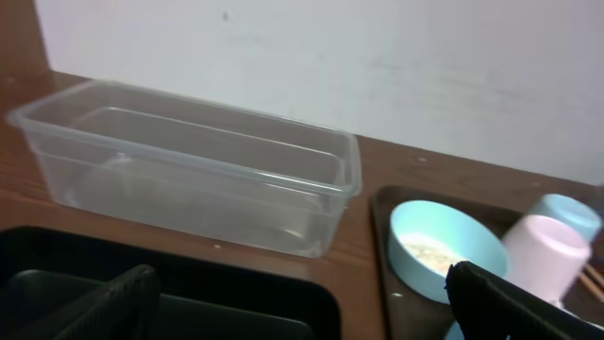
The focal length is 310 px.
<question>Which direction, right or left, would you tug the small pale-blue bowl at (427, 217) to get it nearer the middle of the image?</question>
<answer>Left</answer>
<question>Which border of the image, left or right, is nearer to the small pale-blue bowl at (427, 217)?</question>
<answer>Right</answer>
